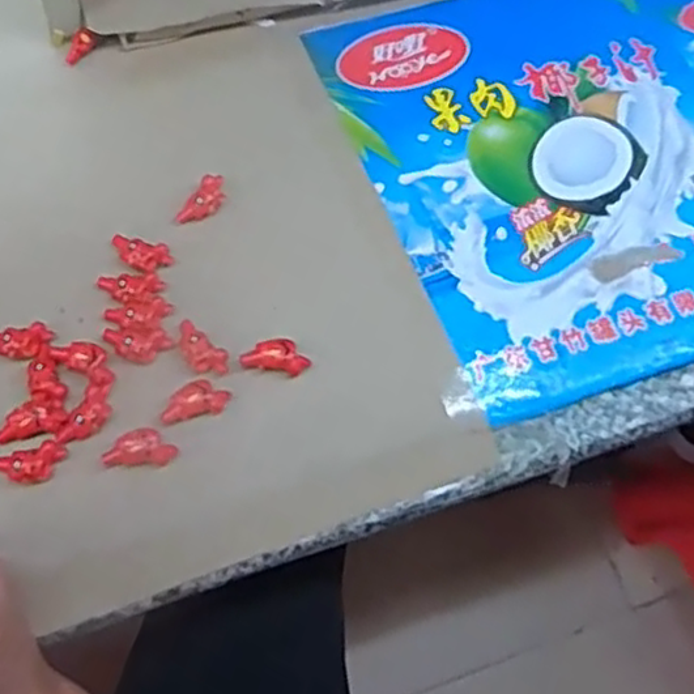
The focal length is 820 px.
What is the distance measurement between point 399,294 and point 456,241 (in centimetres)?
5.3

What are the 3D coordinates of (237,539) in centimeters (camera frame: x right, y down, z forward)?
(-5.9, 10.0, 45.0)

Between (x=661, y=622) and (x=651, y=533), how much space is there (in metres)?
0.113

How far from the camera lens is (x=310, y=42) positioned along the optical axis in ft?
1.823

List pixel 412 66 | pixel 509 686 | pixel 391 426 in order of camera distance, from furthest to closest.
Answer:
pixel 509 686, pixel 412 66, pixel 391 426

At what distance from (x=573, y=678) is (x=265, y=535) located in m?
0.897

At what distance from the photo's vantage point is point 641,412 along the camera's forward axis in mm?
509

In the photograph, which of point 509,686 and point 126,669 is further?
point 509,686

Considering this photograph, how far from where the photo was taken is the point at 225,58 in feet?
1.782

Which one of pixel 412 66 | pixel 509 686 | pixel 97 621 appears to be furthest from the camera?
pixel 509 686

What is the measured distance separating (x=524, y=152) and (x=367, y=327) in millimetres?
165

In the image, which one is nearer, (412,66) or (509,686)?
(412,66)

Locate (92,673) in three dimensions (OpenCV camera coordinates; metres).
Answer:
(-0.171, 0.215, 0.569)

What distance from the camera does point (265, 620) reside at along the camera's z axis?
1.891 ft

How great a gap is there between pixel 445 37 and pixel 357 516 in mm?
335

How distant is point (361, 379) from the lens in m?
0.489

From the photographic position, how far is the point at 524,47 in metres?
0.579

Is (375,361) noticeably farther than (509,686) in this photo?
No

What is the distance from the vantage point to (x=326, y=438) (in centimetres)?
47.4

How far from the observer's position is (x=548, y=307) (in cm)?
51.2

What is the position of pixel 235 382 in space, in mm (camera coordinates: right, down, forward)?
(-63, 19, 469)

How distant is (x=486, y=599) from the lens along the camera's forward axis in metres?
1.192

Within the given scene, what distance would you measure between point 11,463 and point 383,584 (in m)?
0.756
